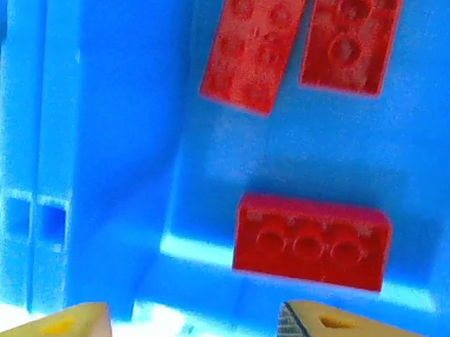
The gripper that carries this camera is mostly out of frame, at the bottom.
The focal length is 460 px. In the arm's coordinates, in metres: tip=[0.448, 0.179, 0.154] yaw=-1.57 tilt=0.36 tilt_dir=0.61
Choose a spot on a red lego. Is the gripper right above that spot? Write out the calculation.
Red lego: pixel (330, 244)
Spot straight below the gripper: (251, 179)
Gap right in the picture ≈ 0.035 m
Gap up in the picture ≈ -0.022 m
Picture right, in the arm's axes = (cos(yaw), sin(yaw)) = (cos(-1.57), sin(-1.57)) = (0.001, -1.000)
Picture up, in the arm's axes = (-sin(yaw), cos(yaw)) = (1.000, 0.001)
Move = gap right × picture right + gap up × picture up = 0.035 × (0.001, -1.000) + (-0.022) × (1.000, 0.001) = (-0.022, -0.035) m
New position = tip + move = (0.448, 0.179) + (-0.022, -0.035) = (0.426, 0.144) m
Length of the move = √((-0.022)² + (-0.035)²) = 0.041 m
Lined up (within 0.02 m)? 0.041 ≥ 0.02, so no
